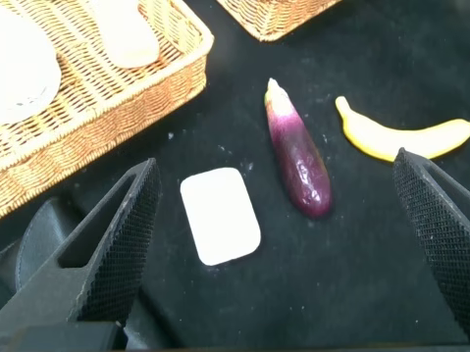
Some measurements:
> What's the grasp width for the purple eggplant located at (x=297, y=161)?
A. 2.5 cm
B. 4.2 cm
B. 4.2 cm
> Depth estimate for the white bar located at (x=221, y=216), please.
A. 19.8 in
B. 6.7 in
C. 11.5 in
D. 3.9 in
C. 11.5 in
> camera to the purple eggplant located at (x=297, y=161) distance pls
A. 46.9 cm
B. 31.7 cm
B. 31.7 cm
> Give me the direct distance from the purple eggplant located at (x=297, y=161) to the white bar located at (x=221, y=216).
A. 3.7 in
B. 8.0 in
A. 3.7 in
